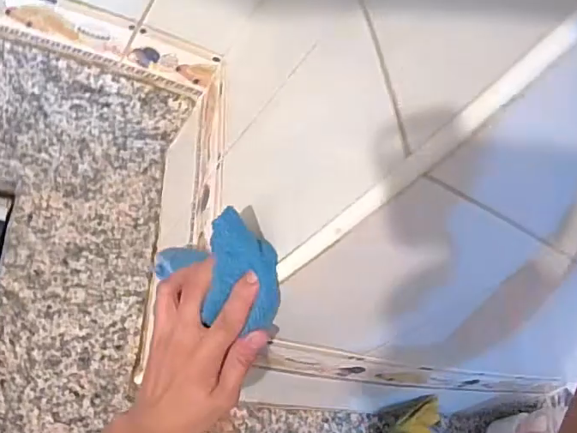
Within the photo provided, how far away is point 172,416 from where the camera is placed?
0.345m

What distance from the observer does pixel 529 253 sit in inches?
12.98

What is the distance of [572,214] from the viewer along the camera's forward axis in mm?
291

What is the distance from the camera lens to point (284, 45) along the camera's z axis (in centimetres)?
49.3

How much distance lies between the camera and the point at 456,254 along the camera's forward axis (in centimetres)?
32.3

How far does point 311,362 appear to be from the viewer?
463mm

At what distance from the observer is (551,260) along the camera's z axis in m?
0.340

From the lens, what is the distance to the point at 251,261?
33.1 cm

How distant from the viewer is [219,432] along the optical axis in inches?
20.69
